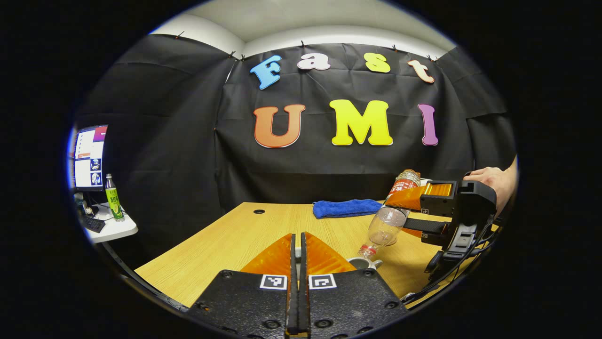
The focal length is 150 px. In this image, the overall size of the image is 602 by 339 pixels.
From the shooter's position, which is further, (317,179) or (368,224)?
(317,179)

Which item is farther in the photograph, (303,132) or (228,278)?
(303,132)

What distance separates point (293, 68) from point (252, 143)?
0.623m

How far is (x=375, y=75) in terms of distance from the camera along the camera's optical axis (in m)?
0.656

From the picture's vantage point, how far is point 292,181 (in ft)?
2.534

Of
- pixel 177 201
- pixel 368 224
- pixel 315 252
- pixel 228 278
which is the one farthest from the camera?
pixel 177 201

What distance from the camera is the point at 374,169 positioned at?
27.65 inches

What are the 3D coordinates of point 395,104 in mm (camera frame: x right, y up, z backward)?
(556, 451, -647)

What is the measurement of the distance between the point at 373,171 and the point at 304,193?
0.384m

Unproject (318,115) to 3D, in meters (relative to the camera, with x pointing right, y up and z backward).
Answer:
(0.103, 0.350, -0.740)

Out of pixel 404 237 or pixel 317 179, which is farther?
pixel 317 179

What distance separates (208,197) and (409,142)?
1211 mm

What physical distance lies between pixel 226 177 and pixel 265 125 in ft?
1.379

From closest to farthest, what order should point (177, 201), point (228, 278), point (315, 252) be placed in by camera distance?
point (228, 278)
point (315, 252)
point (177, 201)

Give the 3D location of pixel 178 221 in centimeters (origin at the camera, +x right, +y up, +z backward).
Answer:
(-65.7, -29.6, -58.3)

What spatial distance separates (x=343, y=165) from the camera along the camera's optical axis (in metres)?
0.730

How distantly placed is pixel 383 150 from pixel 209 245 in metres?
0.863

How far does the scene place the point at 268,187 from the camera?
2.604ft

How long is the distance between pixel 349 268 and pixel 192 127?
3.075ft

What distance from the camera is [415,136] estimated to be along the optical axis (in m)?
0.628

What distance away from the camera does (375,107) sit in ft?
2.227

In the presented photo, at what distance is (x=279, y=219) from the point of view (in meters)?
0.571

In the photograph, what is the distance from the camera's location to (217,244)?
34.3cm
